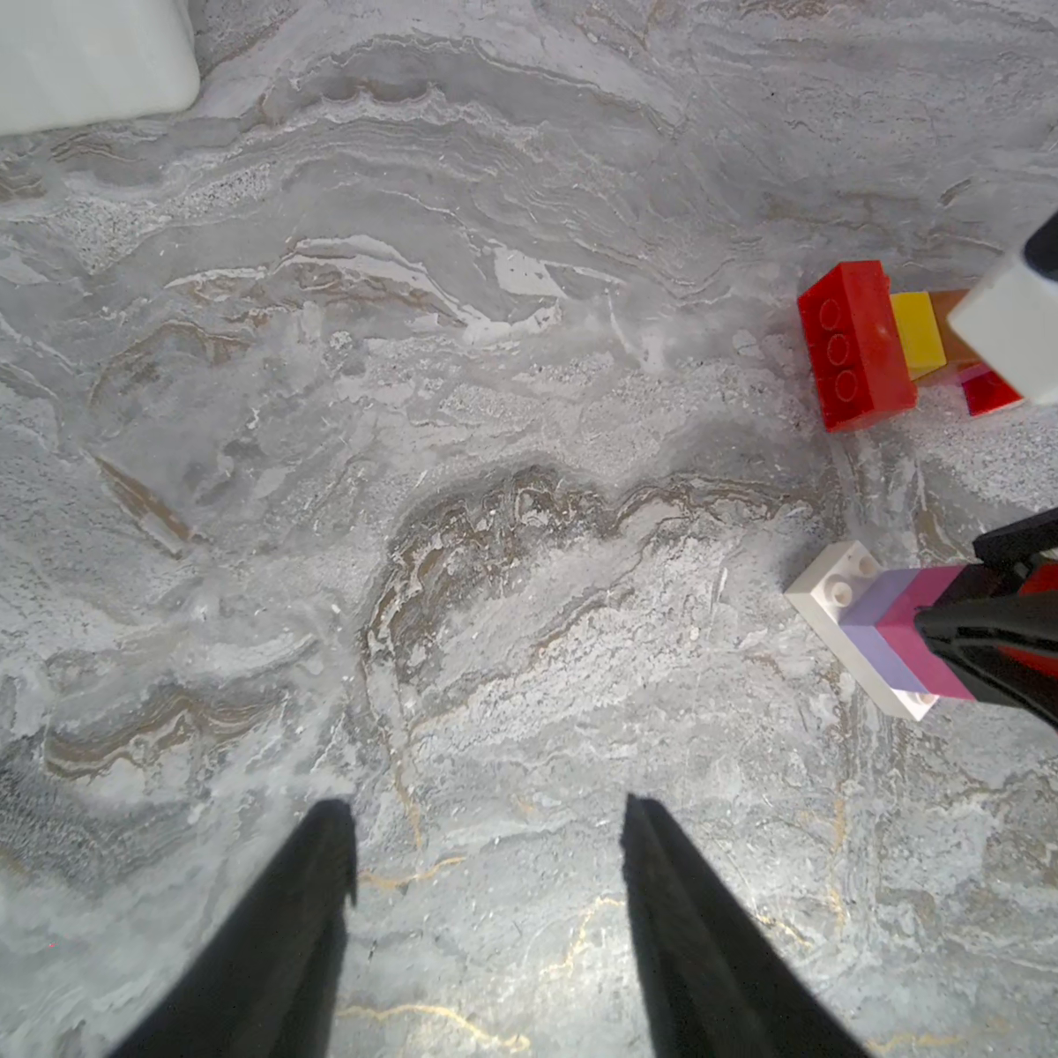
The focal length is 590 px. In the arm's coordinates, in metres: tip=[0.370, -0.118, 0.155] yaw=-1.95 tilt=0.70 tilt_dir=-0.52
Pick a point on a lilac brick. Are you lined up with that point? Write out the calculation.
Lilac brick: pixel (889, 585)
Where the gripper would land if it went straight down: (450, 720)
Error right in the picture ≈ 0.175 m
Error up in the picture ≈ 0.048 m
Picture right, in the arm's axes = (cos(yaw), sin(yaw)) = (cos(-1.95), sin(-1.95)) = (-0.370, -0.929)
Picture up, in the arm's axes = (-sin(yaw), cos(yaw)) = (0.929, -0.370)
Move = error right * picture right + error up * picture up = 0.175 * (-0.370, -0.929) + 0.048 * (0.929, -0.370) = (-0.020, -0.180) m
Target = tip + move = (0.370, -0.118) + (-0.020, -0.180) = (0.350, -0.298) m
Length of the move = sqrt((-0.020)^2 + (-0.180)^2) = 0.181 m
Lined up (within 0.02 m)? 0.181 >= 0.02, so no
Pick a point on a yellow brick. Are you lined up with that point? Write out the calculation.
Yellow brick: pixel (912, 310)
Where the gripper would land if it went straight down: (450, 720)
Error right in the picture ≈ 0.198 m
Error up in the picture ≈ 0.157 m
Picture right, in the arm's axes = (cos(yaw), sin(yaw)) = (cos(-1.95), sin(-1.95)) = (-0.370, -0.929)
Picture up, in the arm's axes = (-sin(yaw), cos(yaw)) = (0.929, -0.370)
Move = error right * picture right + error up * picture up = 0.198 * (-0.370, -0.929) + 0.157 * (0.929, -0.370) = (0.073, -0.242) m
Target = tip + move = (0.370, -0.118) + (0.073, -0.242) = (0.443, -0.360) m
Length of the move = sqrt(0.073^2 + (-0.242)^2) = 0.253 m
Lined up (within 0.02 m)? 0.253 >= 0.02, so no
